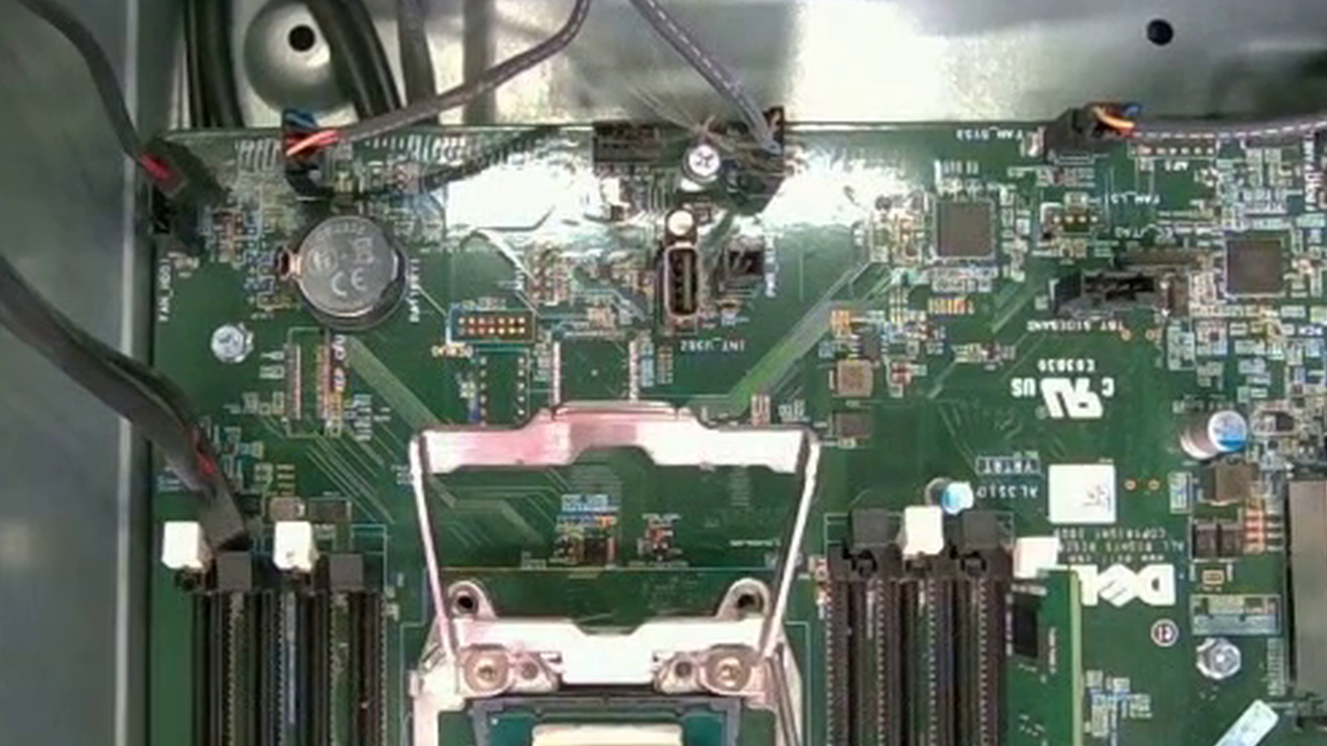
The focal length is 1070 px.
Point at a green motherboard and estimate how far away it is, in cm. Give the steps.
Pixel: (1063, 366)
Edges: (155, 621), (1293, 621)
Size in the image = 1293 - 155 = 1138 px
Actual size ≈ 22.4 cm
Distance = focal length · actual size / size in the image = 1070 · 22.4 / 1138 = 21.1 cm
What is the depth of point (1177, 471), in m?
0.209
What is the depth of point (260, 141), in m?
0.214
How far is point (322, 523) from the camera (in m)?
0.211
